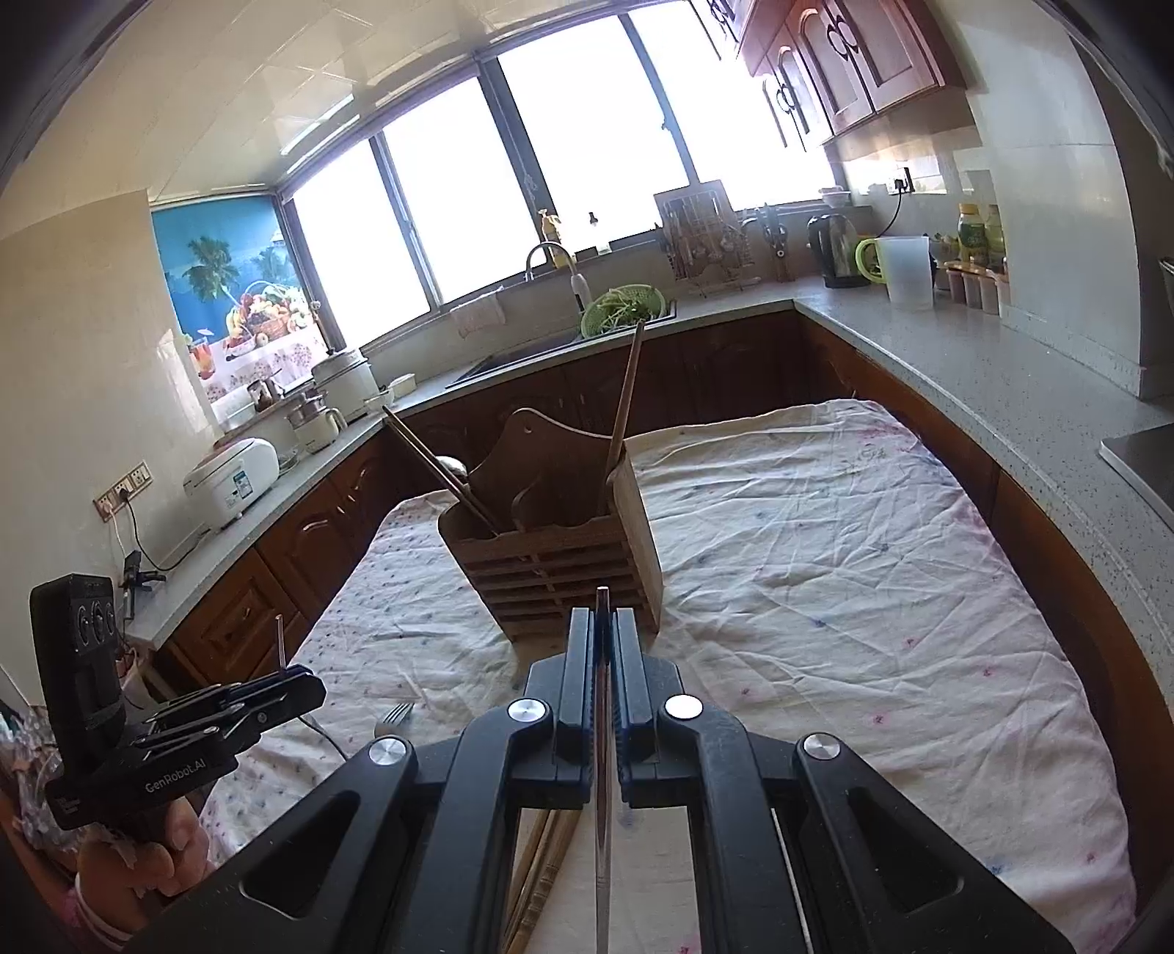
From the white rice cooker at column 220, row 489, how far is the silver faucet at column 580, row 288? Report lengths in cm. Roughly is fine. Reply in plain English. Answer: The silver faucet at column 580, row 288 lies at a distance from the white rice cooker at column 220, row 489 of about 142 cm.
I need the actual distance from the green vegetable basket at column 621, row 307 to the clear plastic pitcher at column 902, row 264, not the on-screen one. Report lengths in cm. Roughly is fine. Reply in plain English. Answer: The direct distance between the green vegetable basket at column 621, row 307 and the clear plastic pitcher at column 902, row 264 works out to 96 cm.
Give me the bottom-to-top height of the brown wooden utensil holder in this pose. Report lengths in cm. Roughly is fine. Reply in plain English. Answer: The brown wooden utensil holder rises 16 cm from the tabletop.
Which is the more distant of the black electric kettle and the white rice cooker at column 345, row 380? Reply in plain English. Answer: Of the two, the black electric kettle and the white rice cooker at column 345, row 380, the farther is the white rice cooker.
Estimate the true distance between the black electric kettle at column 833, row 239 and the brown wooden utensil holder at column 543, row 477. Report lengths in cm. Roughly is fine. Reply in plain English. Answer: As the crow flies, the black electric kettle at column 833, row 239 to the brown wooden utensil holder at column 543, row 477 is 121 cm.
